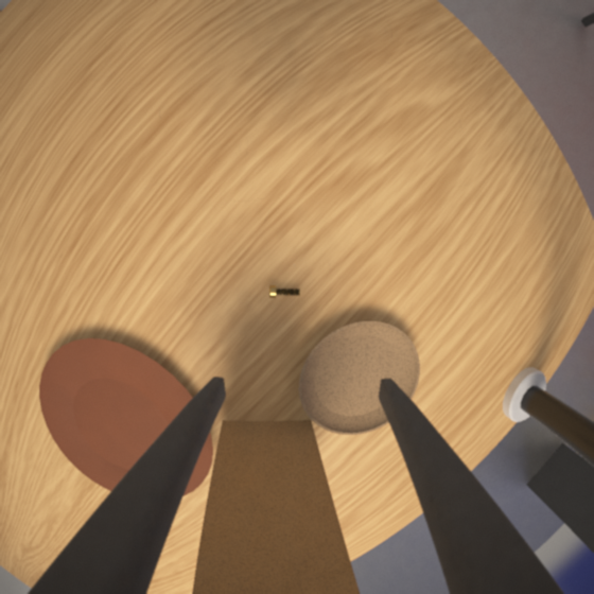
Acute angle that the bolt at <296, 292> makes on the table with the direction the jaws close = 2 degrees
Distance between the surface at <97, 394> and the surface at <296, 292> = 27.5cm
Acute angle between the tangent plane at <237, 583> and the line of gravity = 0 degrees
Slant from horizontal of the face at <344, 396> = 0 degrees
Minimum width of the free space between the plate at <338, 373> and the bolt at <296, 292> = 4.9cm
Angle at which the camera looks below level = 78 degrees
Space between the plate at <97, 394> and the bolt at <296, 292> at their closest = 13.4cm
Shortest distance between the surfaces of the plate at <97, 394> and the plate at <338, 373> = 10.9cm
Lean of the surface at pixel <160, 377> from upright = 81 degrees
